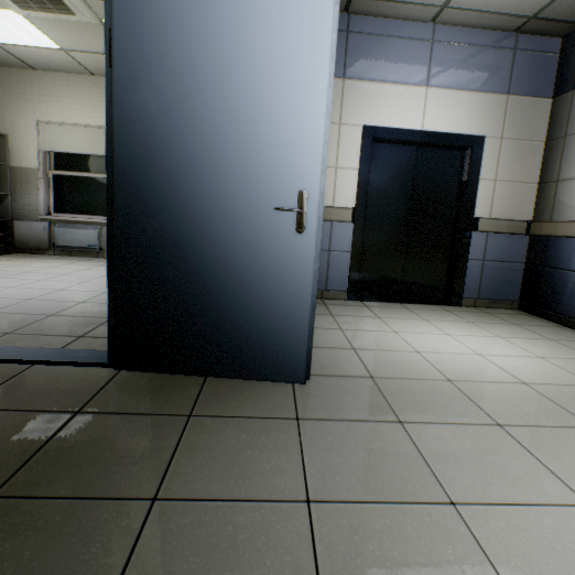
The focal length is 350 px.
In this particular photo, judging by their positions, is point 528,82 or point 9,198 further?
point 9,198

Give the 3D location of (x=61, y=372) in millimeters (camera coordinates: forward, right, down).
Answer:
(2011, -1261, 473)

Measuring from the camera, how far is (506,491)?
1293mm

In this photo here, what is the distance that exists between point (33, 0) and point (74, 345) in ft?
13.9

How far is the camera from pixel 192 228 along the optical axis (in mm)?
1856

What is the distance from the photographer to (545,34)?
13.0 ft

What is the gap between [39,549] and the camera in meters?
0.99

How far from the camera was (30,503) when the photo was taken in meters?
1.13

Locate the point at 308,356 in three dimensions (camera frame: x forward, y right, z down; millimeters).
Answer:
(2014, 125, 387)

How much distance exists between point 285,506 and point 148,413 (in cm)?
81

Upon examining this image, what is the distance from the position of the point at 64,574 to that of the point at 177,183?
1.55 m

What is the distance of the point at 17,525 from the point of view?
105cm

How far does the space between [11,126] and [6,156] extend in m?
0.61

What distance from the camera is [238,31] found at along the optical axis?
1.67 m

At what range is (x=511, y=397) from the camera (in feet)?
6.73

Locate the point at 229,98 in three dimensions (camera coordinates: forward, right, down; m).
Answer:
(1.73, -0.29, -0.94)

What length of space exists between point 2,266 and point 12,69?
374 cm

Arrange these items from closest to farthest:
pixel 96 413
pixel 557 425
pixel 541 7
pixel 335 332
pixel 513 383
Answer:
pixel 96 413
pixel 557 425
pixel 513 383
pixel 335 332
pixel 541 7

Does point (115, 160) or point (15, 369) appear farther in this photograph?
point (15, 369)

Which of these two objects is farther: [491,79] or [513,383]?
[491,79]

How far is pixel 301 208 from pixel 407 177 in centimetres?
307

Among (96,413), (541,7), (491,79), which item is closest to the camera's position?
(96,413)

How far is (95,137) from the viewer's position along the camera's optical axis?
254 inches
